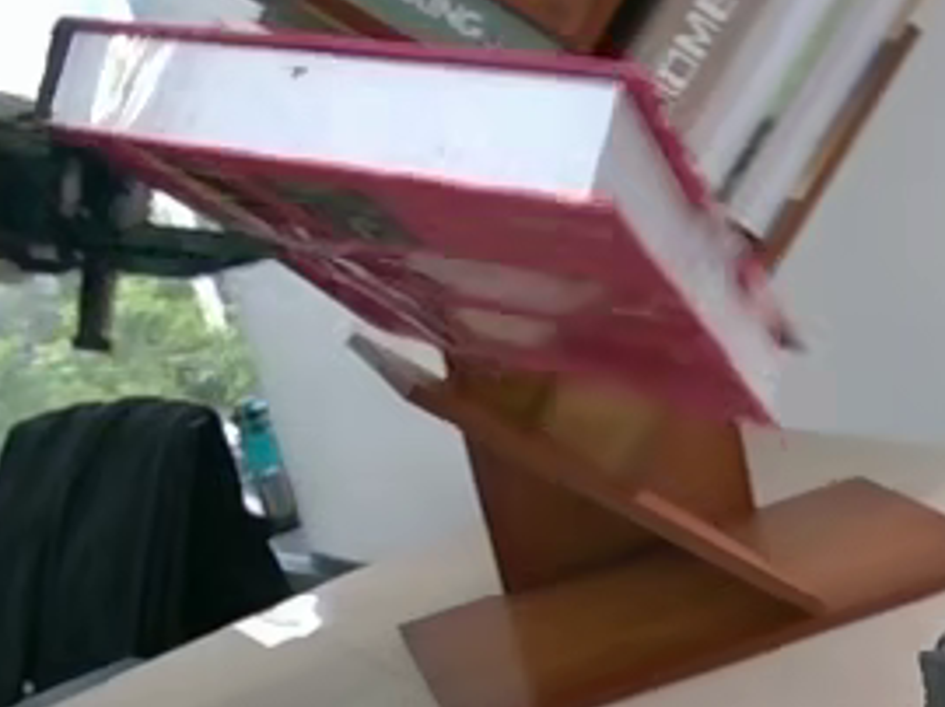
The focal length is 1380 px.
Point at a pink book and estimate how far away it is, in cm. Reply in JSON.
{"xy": [509, 208], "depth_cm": 36.6}
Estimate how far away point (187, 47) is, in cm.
43.1
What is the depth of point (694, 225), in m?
0.401
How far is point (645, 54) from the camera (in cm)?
54.9
